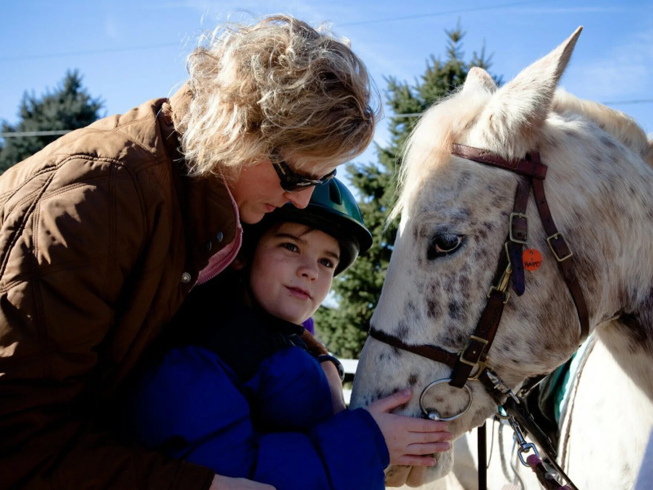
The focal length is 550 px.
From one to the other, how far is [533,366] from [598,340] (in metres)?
0.63

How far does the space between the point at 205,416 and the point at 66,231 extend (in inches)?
25.5

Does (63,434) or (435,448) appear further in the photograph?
(435,448)

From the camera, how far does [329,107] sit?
1.68 m

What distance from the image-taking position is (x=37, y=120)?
840 inches

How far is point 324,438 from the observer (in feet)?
5.40

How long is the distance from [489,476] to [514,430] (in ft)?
5.09

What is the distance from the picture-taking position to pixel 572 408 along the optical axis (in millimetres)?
2467

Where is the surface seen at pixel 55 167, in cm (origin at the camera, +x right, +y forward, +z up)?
(-69, 140, 20)

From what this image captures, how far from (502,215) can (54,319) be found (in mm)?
1367

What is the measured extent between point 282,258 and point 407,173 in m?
0.61

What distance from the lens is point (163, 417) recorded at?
1601 millimetres

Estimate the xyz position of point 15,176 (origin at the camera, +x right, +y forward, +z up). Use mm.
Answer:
(-851, 1507, 186)

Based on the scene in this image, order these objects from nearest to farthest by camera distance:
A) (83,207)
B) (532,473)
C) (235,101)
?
1. (83,207)
2. (235,101)
3. (532,473)

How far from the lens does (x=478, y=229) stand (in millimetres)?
1825

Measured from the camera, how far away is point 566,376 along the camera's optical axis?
2.74 metres

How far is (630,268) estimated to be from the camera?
1.88 meters

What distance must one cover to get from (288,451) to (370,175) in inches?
348

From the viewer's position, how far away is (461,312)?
1824mm

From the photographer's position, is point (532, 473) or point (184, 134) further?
point (532, 473)

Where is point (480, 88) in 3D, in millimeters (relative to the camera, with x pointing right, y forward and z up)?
(622, 2225, 630)

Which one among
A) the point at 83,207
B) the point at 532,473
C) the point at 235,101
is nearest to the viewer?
the point at 83,207

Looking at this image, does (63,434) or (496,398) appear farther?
(496,398)
